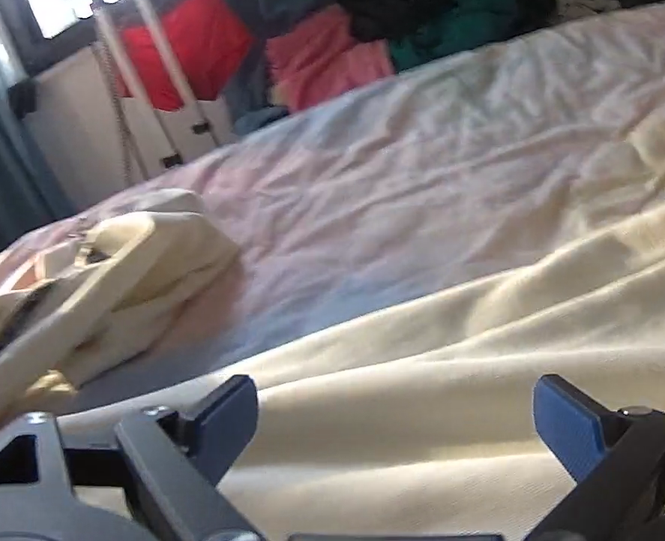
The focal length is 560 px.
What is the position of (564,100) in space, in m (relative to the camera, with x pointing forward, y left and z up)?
(0.516, -0.232, 0.174)

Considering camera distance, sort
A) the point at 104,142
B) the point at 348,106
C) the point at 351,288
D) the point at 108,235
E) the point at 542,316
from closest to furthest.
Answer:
the point at 542,316 → the point at 351,288 → the point at 108,235 → the point at 348,106 → the point at 104,142

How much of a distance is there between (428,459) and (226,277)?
27.8 cm

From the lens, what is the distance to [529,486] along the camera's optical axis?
0.211 m

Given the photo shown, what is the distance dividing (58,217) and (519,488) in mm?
1958

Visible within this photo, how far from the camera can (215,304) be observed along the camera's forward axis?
45.5 centimetres

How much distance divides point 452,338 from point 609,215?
0.150 meters

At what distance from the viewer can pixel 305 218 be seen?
509 millimetres

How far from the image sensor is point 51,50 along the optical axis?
66.65 inches

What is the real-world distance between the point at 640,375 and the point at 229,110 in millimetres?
1447

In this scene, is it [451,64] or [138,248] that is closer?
[138,248]

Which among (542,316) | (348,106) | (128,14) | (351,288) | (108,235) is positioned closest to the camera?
(542,316)

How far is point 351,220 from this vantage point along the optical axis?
475 millimetres

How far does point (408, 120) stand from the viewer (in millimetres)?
597

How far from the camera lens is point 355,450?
27.2 cm

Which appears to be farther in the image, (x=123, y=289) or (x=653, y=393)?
(x=123, y=289)

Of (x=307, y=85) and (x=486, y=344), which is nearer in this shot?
(x=486, y=344)

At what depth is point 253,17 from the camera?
1495 mm

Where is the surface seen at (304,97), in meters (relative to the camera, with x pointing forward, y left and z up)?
(1.361, 0.077, 0.432)

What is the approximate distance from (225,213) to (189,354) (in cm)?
20.1

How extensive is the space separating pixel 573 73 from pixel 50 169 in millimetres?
1837

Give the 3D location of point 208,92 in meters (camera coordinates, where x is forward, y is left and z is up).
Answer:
(1.406, 0.336, 0.464)

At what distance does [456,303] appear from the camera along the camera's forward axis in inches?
12.99
